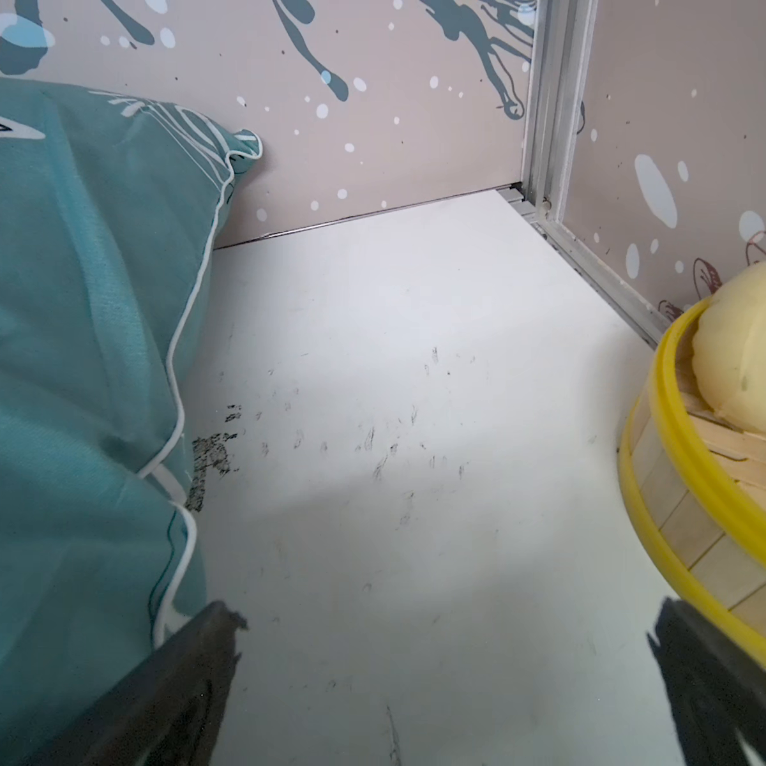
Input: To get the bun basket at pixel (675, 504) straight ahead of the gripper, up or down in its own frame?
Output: Down
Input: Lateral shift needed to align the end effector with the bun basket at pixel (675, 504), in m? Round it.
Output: 0.09 meters to the right
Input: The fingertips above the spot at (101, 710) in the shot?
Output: Yes
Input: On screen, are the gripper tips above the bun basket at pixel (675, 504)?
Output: No
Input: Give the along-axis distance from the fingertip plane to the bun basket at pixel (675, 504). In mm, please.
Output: Approximately 78 millimeters
